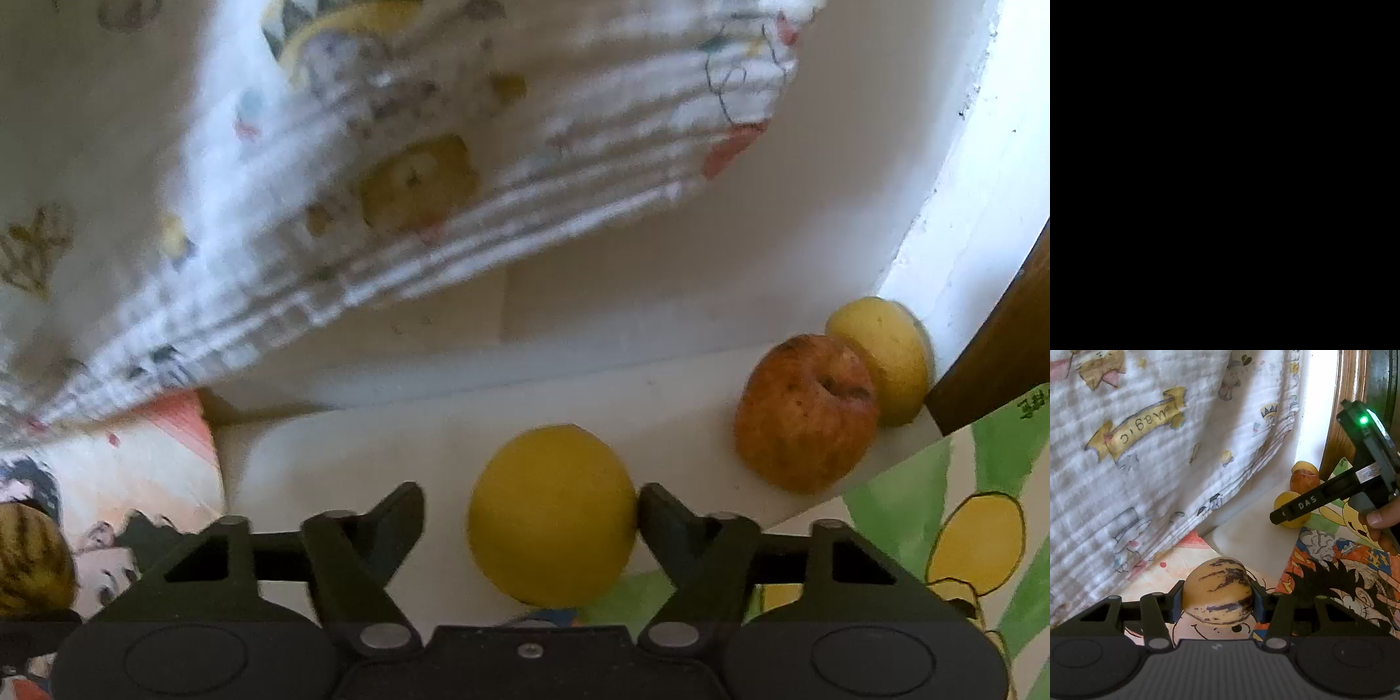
Query: Depth estimate for the apple seen at <1303, 480>, please. Answer in m.
Result: Approximately 0.363 m
Query: Next: the white printed cloth seen at <1108, 457> or the cartoon-printed mat seen at <1337, 587>, which is closer to the camera?
Result: The white printed cloth
Query: What distance separates the surface at <1052, 481> from the camera in m?
Result: Approximately 0.071 m
Query: Is the surface at <1158, 559> or is the surface at <1214, 566> the farther one from the camera?
Result: The surface at <1158, 559>
Query: Is it the surface at <1205, 522> or the surface at <1196, 511> that's closer to the camera?
Result: The surface at <1196, 511>
Query: What distance is the surface at <1093, 579> from the camera at in m?
Result: Approximately 0.120 m
